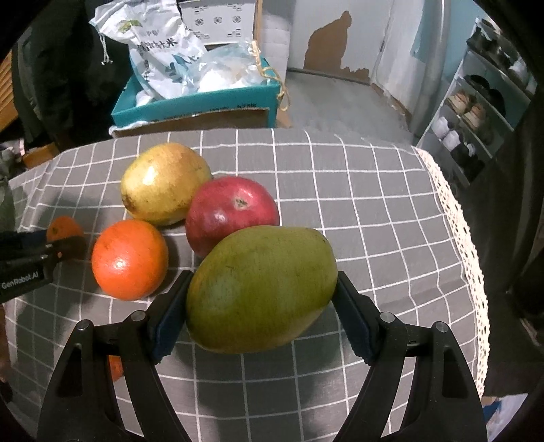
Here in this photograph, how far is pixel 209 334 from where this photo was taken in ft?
0.260

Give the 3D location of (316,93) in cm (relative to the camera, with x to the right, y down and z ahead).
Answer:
(32.4, -76.8, 107.5)

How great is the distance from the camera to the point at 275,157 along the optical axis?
218 millimetres

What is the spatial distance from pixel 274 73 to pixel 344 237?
353 millimetres

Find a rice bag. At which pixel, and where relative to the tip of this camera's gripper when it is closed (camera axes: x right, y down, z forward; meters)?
(160, 58), offset (-0.219, -0.379, 0.175)

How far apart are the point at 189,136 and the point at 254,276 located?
0.196 meters

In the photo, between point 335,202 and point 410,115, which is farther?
point 410,115

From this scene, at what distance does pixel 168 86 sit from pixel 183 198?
37.2cm

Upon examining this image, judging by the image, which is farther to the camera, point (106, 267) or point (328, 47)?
point (328, 47)

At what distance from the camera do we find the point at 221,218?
0.130m

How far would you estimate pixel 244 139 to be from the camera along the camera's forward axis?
219 mm

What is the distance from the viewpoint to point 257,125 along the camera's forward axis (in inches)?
16.84

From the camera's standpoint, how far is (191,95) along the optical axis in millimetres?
323

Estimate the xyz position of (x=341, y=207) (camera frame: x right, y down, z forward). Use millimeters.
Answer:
(81, -13, 206)

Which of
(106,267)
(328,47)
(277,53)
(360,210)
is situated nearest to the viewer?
(106,267)

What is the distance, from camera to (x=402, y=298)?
158 mm

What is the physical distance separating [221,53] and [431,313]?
53.0cm

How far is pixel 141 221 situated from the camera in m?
0.143
